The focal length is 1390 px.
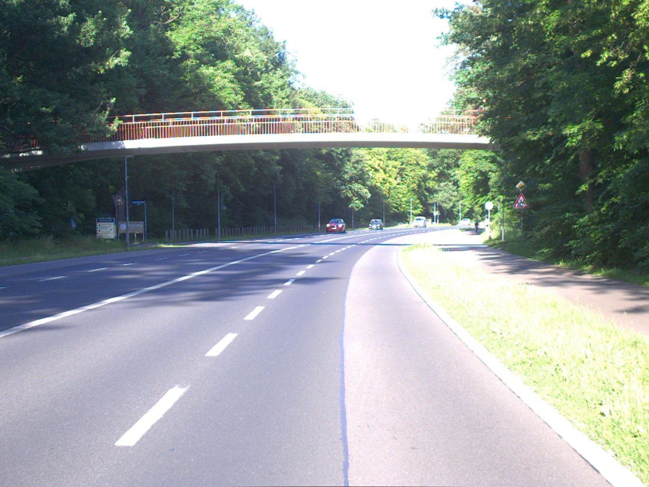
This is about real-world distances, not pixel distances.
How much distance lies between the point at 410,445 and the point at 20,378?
4911 millimetres

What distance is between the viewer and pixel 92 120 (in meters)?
68.1

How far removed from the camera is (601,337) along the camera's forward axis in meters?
16.1

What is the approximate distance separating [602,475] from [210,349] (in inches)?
304

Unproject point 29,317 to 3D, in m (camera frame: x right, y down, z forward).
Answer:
(-4.22, 1.06, 19.88)

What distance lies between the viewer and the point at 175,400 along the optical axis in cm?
1127

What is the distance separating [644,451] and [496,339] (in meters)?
8.22

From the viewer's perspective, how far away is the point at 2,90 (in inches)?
2660

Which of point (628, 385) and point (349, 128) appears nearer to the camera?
point (628, 385)

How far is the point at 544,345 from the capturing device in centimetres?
1612

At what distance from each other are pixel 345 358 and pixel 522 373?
2037 millimetres

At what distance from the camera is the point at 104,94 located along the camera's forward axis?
77.2 m

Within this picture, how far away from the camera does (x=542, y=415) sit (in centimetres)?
1089

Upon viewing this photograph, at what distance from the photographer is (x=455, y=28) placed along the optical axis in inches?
1795

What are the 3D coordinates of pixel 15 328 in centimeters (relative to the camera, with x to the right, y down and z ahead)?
(-398, 109, 1793)

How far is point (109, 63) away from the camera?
2688 inches

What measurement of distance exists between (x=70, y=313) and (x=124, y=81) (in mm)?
57768

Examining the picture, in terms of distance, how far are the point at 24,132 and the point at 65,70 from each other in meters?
4.27

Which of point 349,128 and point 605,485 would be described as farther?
point 349,128

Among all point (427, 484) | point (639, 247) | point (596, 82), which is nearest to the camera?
point (427, 484)

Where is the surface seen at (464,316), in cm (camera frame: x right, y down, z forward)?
(220, 114, 2184)

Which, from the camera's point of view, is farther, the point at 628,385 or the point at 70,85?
the point at 70,85

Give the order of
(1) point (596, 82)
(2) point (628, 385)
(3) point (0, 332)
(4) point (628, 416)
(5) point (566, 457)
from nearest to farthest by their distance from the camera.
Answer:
(5) point (566, 457) → (4) point (628, 416) → (2) point (628, 385) → (3) point (0, 332) → (1) point (596, 82)
